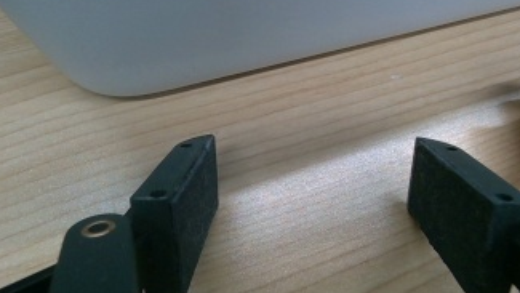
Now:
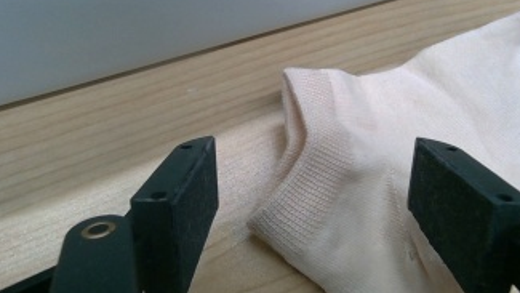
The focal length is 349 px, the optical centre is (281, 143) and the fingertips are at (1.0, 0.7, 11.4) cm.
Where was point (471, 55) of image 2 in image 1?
out of view
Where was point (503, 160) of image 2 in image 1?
out of view
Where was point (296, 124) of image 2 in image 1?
out of view
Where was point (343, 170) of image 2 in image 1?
out of view
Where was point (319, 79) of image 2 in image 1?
out of view
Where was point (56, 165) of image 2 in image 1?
[267, 146]
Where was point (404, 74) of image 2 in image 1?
out of view
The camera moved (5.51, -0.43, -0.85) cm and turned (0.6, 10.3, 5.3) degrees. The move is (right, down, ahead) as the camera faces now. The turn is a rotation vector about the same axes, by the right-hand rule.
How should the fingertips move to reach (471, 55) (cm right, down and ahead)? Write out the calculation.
Same point in image 1: out of view, so can't triangulate
Depth by eye ≈ 15.7 cm
Right of the camera = (x − centre x) × depth / focal length = (471 − 281) × 15.7 / 349 = 8.5 cm
Down from the camera = (y − centre y) × depth / focal length = (55 − 143) × 15.7 / 349 = -4.0 cm
From the fingertips = (right, down, depth) − fingertips = (8.5, -4.0, 15.7) − (1.0, 0.7, 11.4) = (7.5, -4.7, 4.3) cm
Between the fingers? no
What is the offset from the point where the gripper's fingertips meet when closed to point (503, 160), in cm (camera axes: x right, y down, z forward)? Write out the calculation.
Same point in image 1: out of view, so can't triangulate
Depth by eye ≈ 13.9 cm
Right of the camera = (x − centre x) × depth / focal length = (503 − 281) × 13.9 / 349 = 8.8 cm
Down from the camera = (y − centre y) × depth / focal length = (160 − 143) × 13.9 / 349 = 0.7 cm
From the fingertips = (right, down, depth) − fingertips = (8.8, 0.7, 13.9) − (1.0, 0.7, 11.4) = (7.8, 0.0, 2.5) cm
Between the fingers? no
